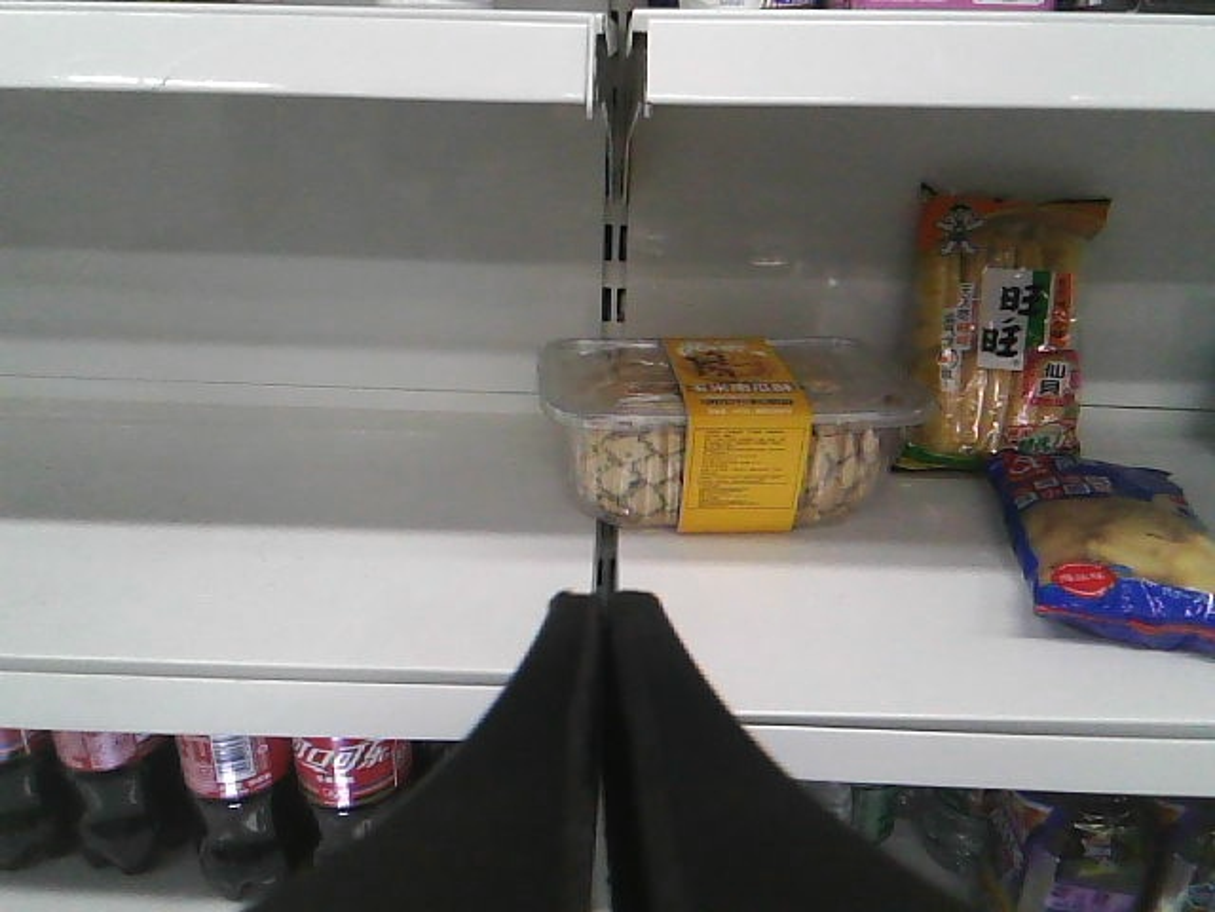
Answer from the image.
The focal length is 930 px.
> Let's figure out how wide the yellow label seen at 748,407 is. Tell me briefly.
Looks like 0.071 metres.
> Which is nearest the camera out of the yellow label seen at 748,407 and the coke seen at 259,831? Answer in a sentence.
I'd say the yellow label.
